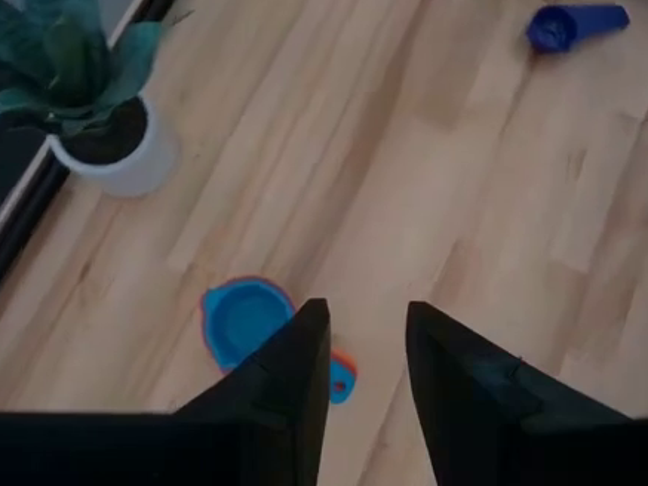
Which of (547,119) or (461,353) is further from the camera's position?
(547,119)

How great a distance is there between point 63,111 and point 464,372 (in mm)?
360

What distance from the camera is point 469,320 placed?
467mm

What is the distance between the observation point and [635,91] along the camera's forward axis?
1.708ft

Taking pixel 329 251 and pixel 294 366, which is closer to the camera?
pixel 294 366

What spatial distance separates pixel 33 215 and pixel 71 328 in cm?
11.7

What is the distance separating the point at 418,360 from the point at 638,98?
0.57 metres

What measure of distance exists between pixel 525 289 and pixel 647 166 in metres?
0.20

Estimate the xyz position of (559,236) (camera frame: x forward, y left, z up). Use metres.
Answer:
(0.485, -0.242, 0.007)

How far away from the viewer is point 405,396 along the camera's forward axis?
1.480 ft

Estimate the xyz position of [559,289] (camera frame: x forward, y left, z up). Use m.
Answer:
(0.474, -0.237, -0.047)

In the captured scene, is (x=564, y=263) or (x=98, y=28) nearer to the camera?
(x=98, y=28)

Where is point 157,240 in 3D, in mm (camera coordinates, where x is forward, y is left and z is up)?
(479, 164, 2)

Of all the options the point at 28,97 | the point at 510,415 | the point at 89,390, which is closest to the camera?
the point at 510,415

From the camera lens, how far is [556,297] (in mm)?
473

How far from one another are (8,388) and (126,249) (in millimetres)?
166

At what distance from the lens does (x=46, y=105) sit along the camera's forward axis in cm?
33.0

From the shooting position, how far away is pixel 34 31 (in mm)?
343

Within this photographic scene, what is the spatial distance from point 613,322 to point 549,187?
149 mm

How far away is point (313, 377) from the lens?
7.1 cm

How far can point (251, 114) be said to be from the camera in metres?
0.51

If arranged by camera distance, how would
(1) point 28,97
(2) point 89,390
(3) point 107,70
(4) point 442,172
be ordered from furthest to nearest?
(4) point 442,172
(2) point 89,390
(3) point 107,70
(1) point 28,97

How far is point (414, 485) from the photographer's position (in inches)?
17.14
